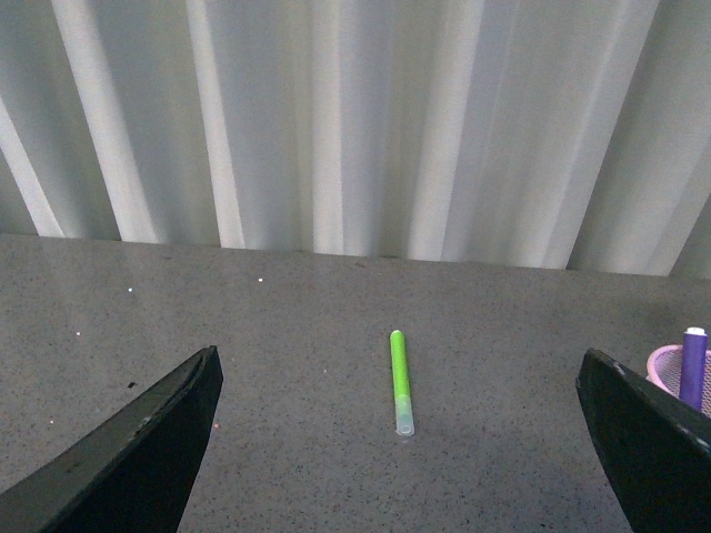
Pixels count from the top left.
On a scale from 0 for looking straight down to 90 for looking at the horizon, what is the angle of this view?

59 degrees

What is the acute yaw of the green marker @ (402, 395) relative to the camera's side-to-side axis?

89 degrees

